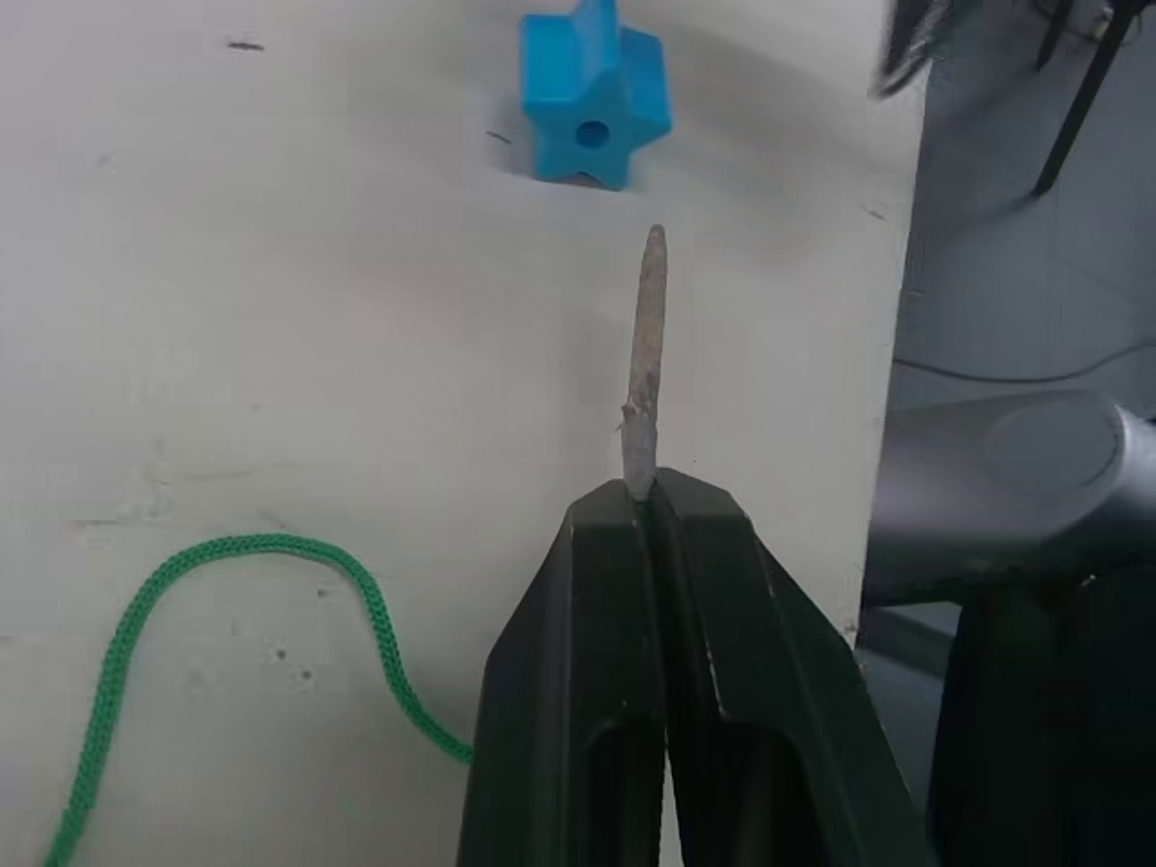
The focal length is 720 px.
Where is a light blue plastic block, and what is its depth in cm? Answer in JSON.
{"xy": [596, 103], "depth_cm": 14.7}
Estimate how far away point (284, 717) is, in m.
0.10
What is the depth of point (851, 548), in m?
0.13
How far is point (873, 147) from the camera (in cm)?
19.6
